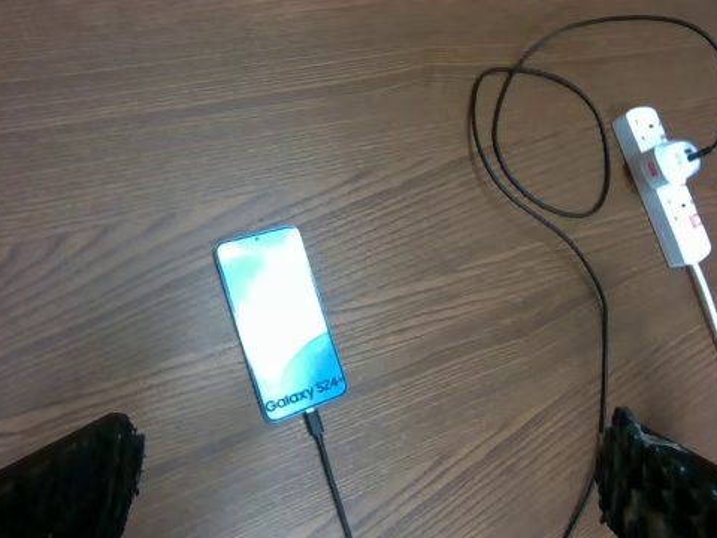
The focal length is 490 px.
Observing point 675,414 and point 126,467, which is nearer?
point 126,467

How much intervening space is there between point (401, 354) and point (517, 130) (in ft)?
0.980

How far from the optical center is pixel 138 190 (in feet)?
1.350

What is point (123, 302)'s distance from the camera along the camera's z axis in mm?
392

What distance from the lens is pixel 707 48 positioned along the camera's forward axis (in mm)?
713

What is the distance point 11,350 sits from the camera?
362 mm

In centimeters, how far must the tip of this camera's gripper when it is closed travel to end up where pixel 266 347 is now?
33.0

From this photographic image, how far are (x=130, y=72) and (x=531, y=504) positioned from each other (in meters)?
0.551

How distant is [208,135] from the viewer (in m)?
0.439

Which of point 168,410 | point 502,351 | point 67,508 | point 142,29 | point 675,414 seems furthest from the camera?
point 675,414

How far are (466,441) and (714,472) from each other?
42.3 centimetres

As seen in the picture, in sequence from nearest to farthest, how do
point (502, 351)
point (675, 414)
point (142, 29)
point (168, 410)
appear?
1. point (168, 410)
2. point (142, 29)
3. point (502, 351)
4. point (675, 414)

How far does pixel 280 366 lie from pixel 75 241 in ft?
0.623

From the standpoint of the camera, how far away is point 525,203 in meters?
0.541

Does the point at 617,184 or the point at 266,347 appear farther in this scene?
the point at 617,184

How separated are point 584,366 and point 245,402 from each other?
364mm

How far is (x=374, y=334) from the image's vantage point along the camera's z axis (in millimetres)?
454

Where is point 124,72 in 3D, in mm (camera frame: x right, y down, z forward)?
(-202, -170, 426)

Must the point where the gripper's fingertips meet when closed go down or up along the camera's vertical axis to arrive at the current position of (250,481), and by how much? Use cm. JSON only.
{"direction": "down", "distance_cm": 14.0}

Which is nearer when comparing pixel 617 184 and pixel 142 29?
pixel 142 29

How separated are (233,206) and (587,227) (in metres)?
0.405

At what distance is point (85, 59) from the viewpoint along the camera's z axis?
41.7 centimetres

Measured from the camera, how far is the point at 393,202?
487 millimetres

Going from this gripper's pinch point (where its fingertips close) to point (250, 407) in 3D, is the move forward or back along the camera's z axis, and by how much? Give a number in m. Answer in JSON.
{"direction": "forward", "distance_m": 0.312}

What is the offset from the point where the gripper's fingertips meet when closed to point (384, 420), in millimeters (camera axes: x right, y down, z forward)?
(21, 105, 347)

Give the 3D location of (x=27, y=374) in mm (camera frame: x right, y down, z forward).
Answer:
(-242, 77, 362)

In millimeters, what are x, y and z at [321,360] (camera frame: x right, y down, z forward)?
(-31, 80, 425)
